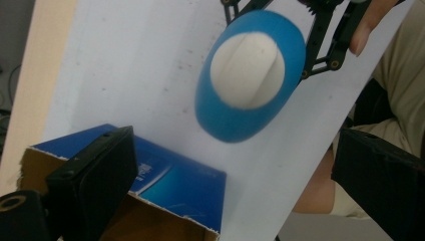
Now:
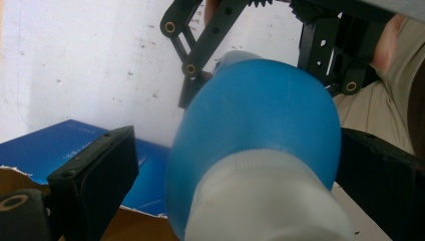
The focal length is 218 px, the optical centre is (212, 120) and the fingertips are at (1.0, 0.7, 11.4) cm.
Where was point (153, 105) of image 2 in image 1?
[182, 120]
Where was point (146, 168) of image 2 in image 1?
[170, 175]
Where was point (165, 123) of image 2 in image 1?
[192, 137]
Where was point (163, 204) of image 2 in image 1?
[188, 207]
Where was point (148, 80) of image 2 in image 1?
[181, 97]
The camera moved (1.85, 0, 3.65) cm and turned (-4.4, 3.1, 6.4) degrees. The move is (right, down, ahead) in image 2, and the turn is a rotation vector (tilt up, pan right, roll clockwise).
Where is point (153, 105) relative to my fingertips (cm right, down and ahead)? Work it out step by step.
Same point in image 1: (182, 120)
Lens distortion: small
Corrected for the turn = (182, 120) rotated by (4.4, -3.1, -6.4) degrees = (169, 107)
Parallax in x = 169 - 153 = 16 px
Pixels from centre = 169 - 212 = -43 px
Depth = (focal length * move right - pixels from centre * move ahead) / parallax = (218 * 1.85 - (-43) * 3.65) / 16 = (403.3 - (-156.95)) / 16 = 560.25 / 16 = 35.0 cm
Right of the camera = (x - centre x) * depth / focal length = (153 - 212) * 35.0 / 218 = -9.5 cm
Down from the camera = (y - centre y) * depth / focal length = (105 - 120) * 35.0 / 218 = -2.4 cm
Offset = (right, down, depth) - fingertips = (-9.5, -2.4, 35.0) - (1.0, 0.7, 11.4) = (-10.5, -3.1, 23.6) cm
Is that point where the fingertips would close? no
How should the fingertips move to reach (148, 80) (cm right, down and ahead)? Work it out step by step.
Same point in image 1: (181, 97)
Lens distortion: small
Corrected for the turn = (181, 97) rotated by (4.4, -3.1, -6.4) degrees = (165, 84)
Parallax in x = 165 - 148 = 17 px
Pixels from centre = 165 - 212 = -47 px
Depth = (focal length * move right - pixels from centre * move ahead) / parallax = (218 * 1.85 - (-47) * 3.65) / 17 = (403.3 - (-171.55)) / 17 = 574.85 / 17 = 33.8 cm
Right of the camera = (x - centre x) * depth / focal length = (148 - 212) * 33.8 / 218 = -9.9 cm
Down from the camera = (y - centre y) * depth / focal length = (80 - 120) * 33.8 / 218 = -6.2 cm
Offset = (right, down, depth) - fingertips = (-9.9, -6.2, 33.8) - (1.0, 0.7, 11.4) = (-10.9, -6.9, 22.4) cm
Is that point where the fingertips would close? no
